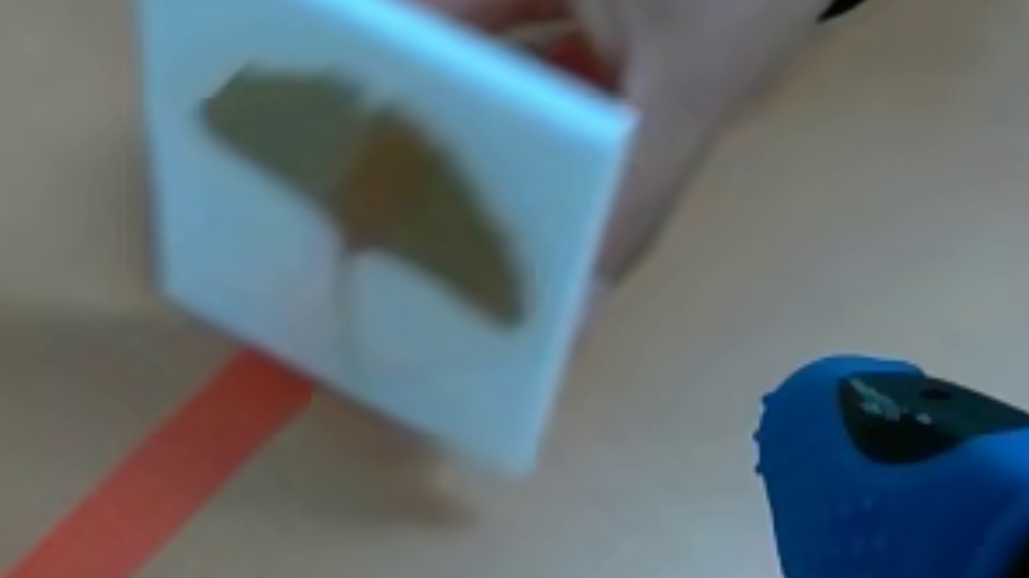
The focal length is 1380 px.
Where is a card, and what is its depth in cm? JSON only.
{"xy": [386, 187], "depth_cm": 24.0}
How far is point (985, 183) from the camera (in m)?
0.34
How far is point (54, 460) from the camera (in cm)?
30.8
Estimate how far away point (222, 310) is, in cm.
29.4
